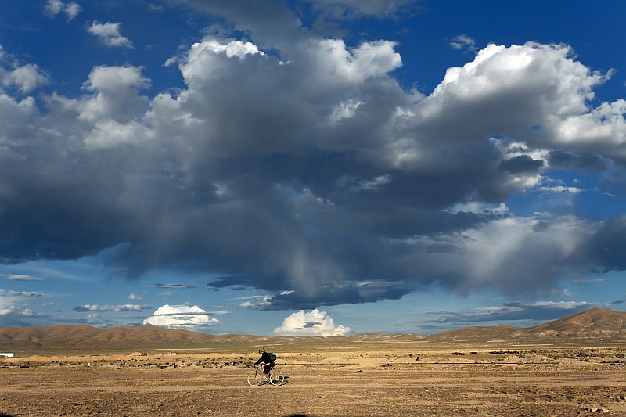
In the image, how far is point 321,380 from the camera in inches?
1636

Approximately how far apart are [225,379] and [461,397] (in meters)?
22.1

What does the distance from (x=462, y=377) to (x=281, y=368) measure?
2280 centimetres

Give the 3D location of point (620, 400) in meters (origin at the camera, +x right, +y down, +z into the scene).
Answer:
(13.97, 8.76, 26.27)

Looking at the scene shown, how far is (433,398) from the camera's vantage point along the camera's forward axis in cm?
2839

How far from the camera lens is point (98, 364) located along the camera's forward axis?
78.2 m

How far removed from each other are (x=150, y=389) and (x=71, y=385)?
8.45m

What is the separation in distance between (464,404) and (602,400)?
253 inches

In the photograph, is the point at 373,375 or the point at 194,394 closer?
the point at 194,394

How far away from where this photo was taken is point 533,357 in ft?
251

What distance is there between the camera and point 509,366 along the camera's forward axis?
2272 inches

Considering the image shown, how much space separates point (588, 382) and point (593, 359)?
135 feet

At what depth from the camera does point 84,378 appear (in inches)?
1930

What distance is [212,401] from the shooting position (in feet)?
94.1

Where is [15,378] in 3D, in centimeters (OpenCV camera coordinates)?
(-2617, 1492, 5075)

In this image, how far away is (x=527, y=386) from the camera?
34.8 meters

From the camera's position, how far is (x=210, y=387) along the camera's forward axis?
124 feet

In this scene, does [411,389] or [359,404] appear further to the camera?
[411,389]

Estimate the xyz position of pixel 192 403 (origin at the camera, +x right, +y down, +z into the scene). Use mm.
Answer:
(-5831, 9458, 28031)

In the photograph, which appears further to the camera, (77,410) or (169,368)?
(169,368)

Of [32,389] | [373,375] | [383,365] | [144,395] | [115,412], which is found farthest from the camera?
[383,365]

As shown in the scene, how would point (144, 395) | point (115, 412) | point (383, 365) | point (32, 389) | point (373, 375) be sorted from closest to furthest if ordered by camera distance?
point (115, 412)
point (144, 395)
point (32, 389)
point (373, 375)
point (383, 365)

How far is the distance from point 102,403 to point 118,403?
80cm
